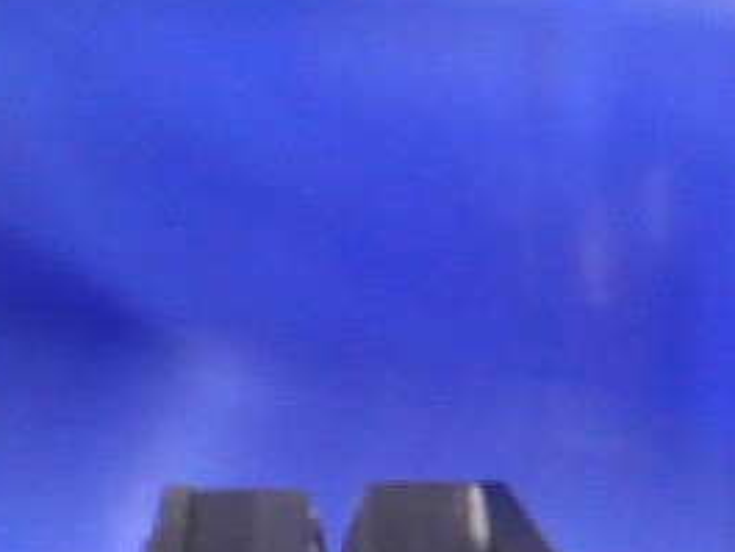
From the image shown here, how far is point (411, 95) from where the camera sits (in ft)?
1.132

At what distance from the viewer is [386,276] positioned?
0.400 metres

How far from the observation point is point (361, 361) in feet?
1.435

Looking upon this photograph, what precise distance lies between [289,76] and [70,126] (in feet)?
0.272

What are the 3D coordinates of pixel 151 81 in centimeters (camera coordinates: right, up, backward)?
(-6.0, 5.4, -37.7)

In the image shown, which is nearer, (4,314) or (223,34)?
(223,34)

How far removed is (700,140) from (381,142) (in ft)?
0.268

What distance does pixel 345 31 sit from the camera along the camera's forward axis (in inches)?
13.43

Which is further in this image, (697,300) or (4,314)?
(4,314)

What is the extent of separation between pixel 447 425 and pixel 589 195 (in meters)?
0.109

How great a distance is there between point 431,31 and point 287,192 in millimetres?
76

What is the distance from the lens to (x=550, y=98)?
33.1cm

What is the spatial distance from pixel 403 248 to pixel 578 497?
0.093 m

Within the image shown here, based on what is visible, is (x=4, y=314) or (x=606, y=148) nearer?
(x=606, y=148)

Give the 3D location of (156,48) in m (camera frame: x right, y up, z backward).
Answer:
(-0.057, 0.062, -0.368)

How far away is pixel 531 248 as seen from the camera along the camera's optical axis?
0.374 metres

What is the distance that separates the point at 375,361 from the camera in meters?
0.436

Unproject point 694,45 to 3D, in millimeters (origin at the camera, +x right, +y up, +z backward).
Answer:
(73, 52, -310)

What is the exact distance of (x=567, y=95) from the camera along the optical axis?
12.97 inches

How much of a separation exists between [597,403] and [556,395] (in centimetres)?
1.2

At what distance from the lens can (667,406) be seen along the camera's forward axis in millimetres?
405
